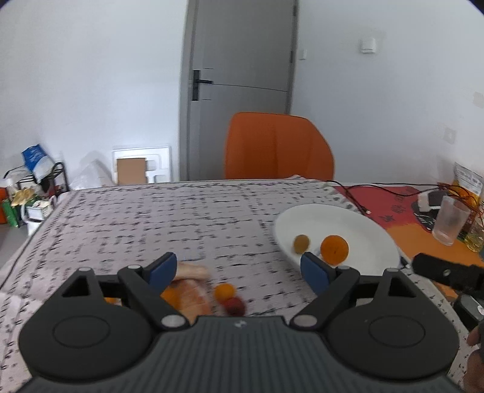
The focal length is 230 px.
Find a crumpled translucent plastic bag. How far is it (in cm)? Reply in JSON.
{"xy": [93, 176], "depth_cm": 134.1}
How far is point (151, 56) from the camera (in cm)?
127.1
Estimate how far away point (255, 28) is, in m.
1.338
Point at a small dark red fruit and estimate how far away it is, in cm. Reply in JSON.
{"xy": [235, 305], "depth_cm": 21.9}
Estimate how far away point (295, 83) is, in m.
1.574
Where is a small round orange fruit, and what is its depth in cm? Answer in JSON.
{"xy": [224, 291], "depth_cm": 23.4}
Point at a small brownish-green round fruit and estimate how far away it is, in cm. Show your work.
Position in the image: (301, 243)
Endpoints: (298, 254), (303, 234)
Span in the image = sqrt((303 - 298)^2 + (254 - 234)^2) = 21 px
Real span: about 3.0 cm
Depth = focal length * real span / span in the image = 230 * 3.0 / 21 = 32.9 cm
